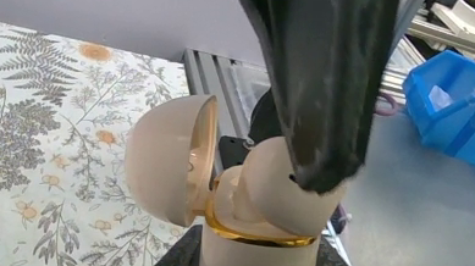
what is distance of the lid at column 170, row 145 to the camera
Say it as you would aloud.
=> Nine centimetres
